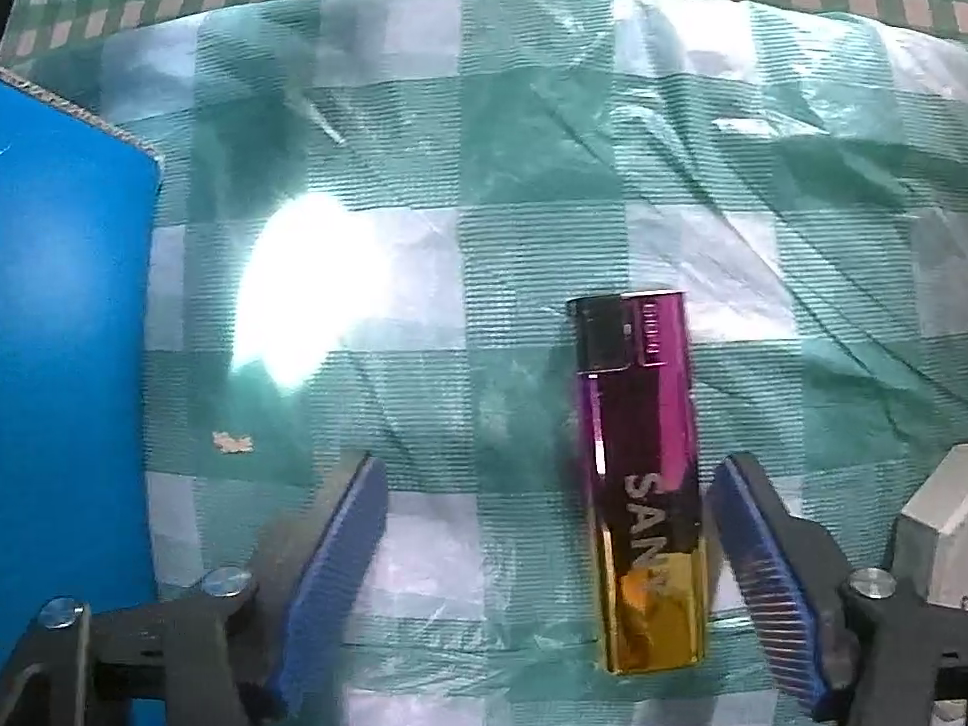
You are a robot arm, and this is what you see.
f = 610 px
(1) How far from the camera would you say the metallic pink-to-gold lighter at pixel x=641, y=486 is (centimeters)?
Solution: About 11.0cm
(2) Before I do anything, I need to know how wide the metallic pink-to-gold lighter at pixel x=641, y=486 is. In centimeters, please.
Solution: About 2.2cm
